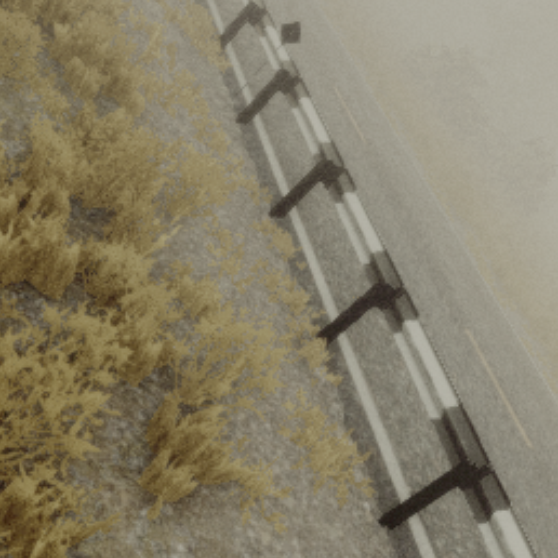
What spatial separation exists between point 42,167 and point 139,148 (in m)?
0.65

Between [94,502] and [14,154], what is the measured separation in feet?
9.11

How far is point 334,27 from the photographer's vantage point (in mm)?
25867

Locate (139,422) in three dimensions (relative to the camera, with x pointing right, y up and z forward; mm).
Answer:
(-804, -869, 4131)

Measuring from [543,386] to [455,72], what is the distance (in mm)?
25390

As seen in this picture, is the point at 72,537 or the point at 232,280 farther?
the point at 232,280

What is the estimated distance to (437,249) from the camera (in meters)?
12.7

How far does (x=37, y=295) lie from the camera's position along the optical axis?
14.2ft

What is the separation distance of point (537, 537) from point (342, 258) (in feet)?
12.7

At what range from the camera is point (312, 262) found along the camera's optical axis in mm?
7654

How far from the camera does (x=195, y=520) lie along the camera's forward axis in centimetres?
386

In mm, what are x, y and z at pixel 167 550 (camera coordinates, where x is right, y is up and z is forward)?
(-577, -1438, 3566)

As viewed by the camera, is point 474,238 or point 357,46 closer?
point 474,238

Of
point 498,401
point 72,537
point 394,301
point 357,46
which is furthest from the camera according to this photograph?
point 357,46

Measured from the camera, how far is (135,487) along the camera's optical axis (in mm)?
3732

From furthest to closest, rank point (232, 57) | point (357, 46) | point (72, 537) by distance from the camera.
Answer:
point (357, 46) > point (232, 57) > point (72, 537)

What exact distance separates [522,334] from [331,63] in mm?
7956

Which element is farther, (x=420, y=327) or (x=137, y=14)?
(x=137, y=14)

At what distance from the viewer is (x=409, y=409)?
6715mm

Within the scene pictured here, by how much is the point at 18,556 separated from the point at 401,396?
4496mm

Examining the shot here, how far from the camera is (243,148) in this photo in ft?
29.5
